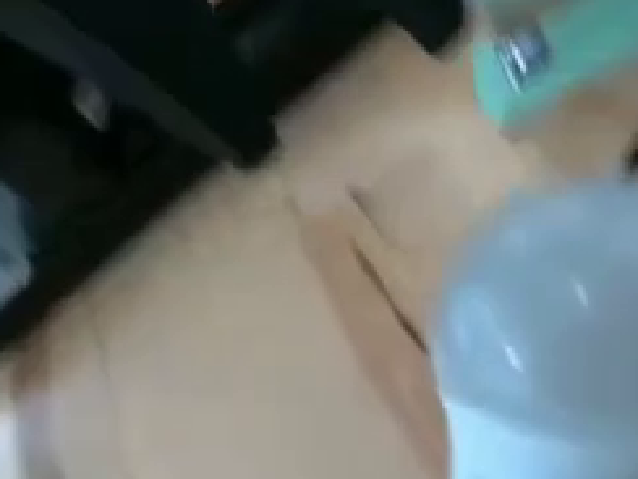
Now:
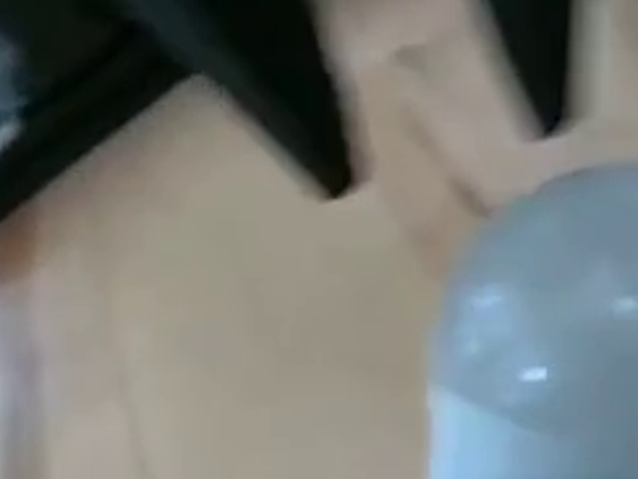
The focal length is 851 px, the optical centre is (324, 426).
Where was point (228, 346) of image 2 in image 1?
[220, 461]
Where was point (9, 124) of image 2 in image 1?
[21, 264]
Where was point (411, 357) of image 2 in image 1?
[367, 472]
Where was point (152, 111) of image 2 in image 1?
[146, 241]
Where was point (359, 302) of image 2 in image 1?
[324, 422]
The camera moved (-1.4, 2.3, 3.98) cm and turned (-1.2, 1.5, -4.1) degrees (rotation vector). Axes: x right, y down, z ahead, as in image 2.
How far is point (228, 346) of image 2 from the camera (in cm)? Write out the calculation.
In image 1: (220, 461)
Lens distortion: small
Corrected for the turn = (220, 461) rotated by (1.2, -1.5, 4.1) degrees = (196, 435)
Parallax in y = 435 - 346 = 89 px
Pixels from centre = 435 - 426 = 9 px
Depth = (focal length * move down - pixels from centre * move ahead) / parallax = (851 * 2.3 - 9 * 3.98) / 89 = (1957.3 - 35.82) / 89 = 1921.48 / 89 = 21.6 cm
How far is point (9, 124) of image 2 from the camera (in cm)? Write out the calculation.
In image 1: (21, 264)
Lens distortion: small
Corrected for the turn = (21, 264) rotated by (1.2, -1.5, 4.1) degrees = (7, 221)
Parallax in y = 221 - 124 = 97 px
Pixels from centre = 221 - 426 = -205 px
Depth = (focal length * move down - pixels from centre * move ahead) / parallax = (851 * 2.3 - (-205) * 3.98) / 97 = (1957.3 - (-815.9)) / 97 = 2773.2 / 97 = 28.6 cm
